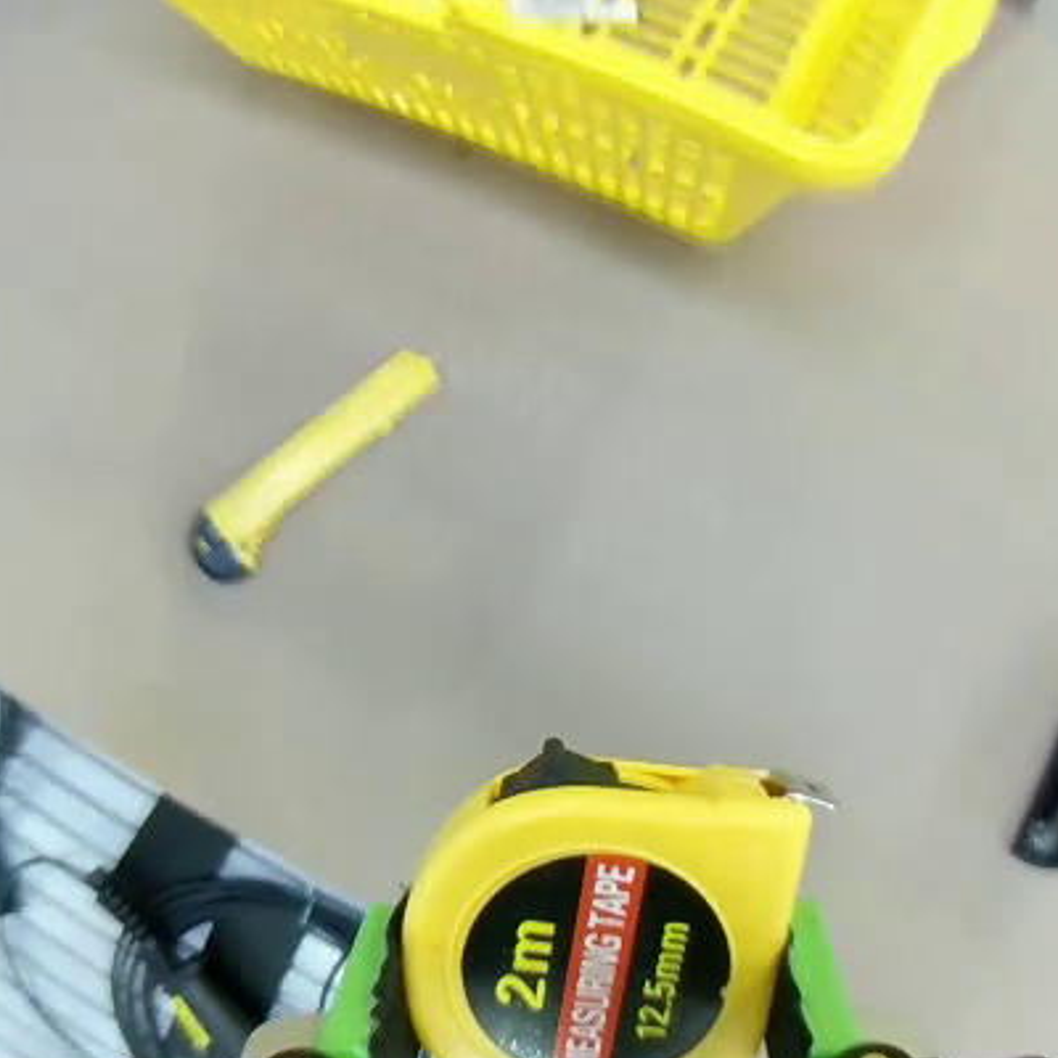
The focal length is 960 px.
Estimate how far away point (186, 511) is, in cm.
44.5
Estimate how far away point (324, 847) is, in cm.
46.0
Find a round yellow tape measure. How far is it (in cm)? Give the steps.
Location: (604, 942)
Edges: (410, 893), (775, 971)
Size in the image = √((775 − 410)² + (971 − 893)²) = 373 px
True size ≈ 5.3 cm
Depth = focal length × true size ÷ size in the image = 960 × 5.3 ÷ 373 = 13.6 cm
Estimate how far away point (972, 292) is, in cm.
43.5
